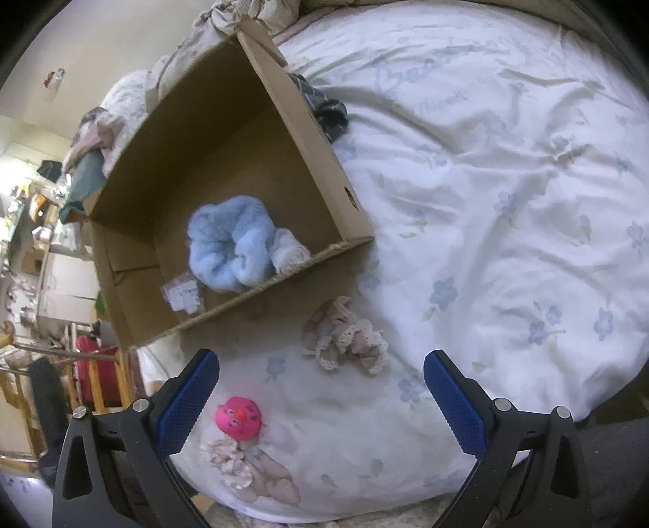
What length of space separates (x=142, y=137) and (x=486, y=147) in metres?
0.307

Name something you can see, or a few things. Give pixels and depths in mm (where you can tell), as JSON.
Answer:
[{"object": "pink round toy", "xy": [239, 418], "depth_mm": 193}, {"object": "beige lace scrunchie", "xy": [345, 337]}, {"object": "cream frilly scrunchie", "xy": [227, 459], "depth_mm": 204}, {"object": "white duvet", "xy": [507, 203], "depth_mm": 135}]

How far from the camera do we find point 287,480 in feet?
0.614

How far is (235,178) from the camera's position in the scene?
0.784ft

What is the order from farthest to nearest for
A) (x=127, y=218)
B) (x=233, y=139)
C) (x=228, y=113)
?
(x=127, y=218)
(x=233, y=139)
(x=228, y=113)

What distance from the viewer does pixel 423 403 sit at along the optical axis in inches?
6.00

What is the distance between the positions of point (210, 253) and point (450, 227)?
20.0cm

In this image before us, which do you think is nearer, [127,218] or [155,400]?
[155,400]

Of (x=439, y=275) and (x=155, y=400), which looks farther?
(x=439, y=275)

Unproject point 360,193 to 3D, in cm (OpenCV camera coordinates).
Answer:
(3.4, -7.7, 21.0)

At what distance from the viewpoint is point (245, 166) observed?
23.3cm

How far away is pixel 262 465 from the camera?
0.201m

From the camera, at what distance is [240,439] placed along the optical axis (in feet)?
0.668

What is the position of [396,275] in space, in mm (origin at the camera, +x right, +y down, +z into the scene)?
(56, -4, 184)

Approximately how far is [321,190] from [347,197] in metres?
0.039

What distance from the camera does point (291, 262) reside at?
0.174 m

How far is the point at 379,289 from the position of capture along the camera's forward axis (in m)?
0.189

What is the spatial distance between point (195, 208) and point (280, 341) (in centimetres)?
18.9
